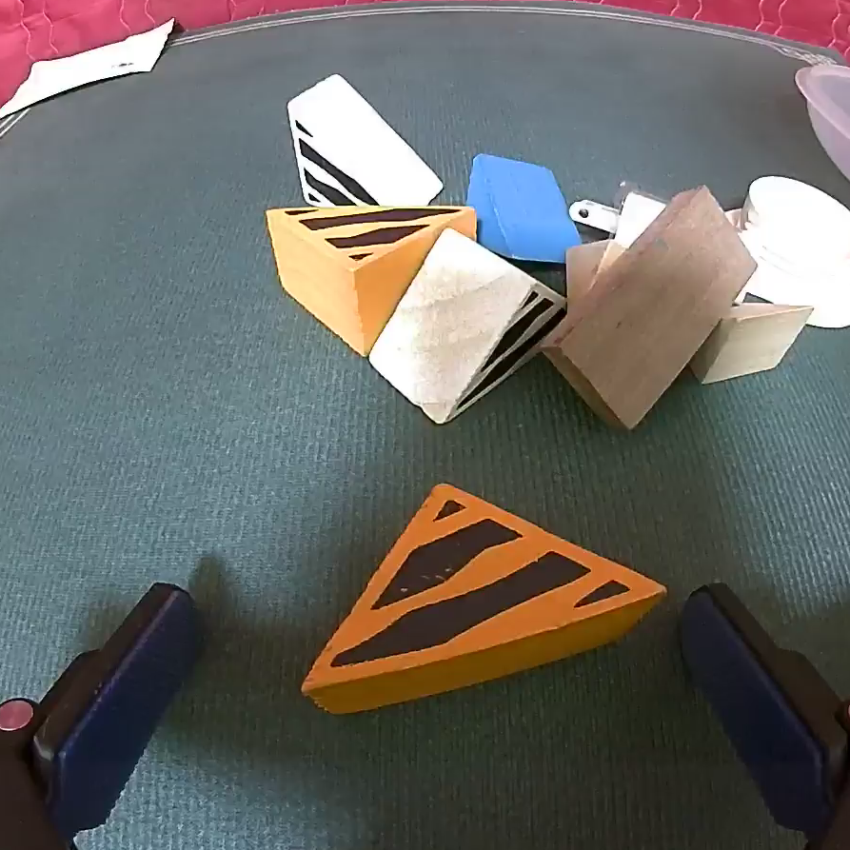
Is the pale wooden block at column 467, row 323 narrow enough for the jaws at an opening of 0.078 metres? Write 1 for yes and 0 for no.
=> 1
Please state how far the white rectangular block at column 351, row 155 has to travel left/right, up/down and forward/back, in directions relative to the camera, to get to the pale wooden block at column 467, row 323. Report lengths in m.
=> Right 0.036 metres, down 0.065 metres, back 0.044 metres
